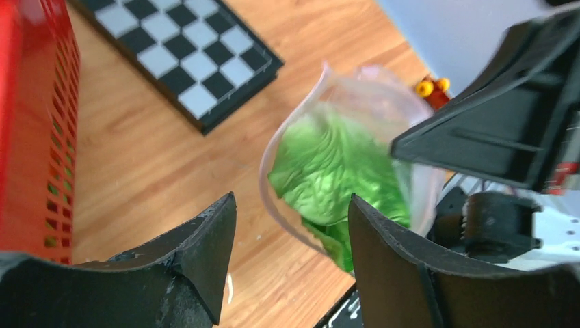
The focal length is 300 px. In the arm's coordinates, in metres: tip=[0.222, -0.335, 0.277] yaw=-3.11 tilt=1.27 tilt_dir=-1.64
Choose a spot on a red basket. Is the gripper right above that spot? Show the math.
Red basket: at (39, 49)
Spot straight below the gripper: (228, 247)
Gap right in the picture ~ -0.177 m
Gap up in the picture ~ 0.129 m
Picture right, in the arm's axes = (cos(yaw), sin(yaw)) = (cos(-3.11), sin(-3.11)) = (-1.000, -0.032)
Picture up, in the arm's axes = (-sin(yaw), cos(yaw)) = (0.032, -1.000)
Move = gap right * picture right + gap up * picture up = -0.177 * (-1.000, -0.032) + 0.129 * (0.032, -1.000) = (0.181, -0.123) m
Target = tip + move = (0.222, -0.335) + (0.181, -0.123) = (0.403, -0.458) m
Length of the move = sqrt(0.181**2 + (-0.123)**2) = 0.219 m
Lined up (within 0.02 m)? 0.219 >= 0.02, so no
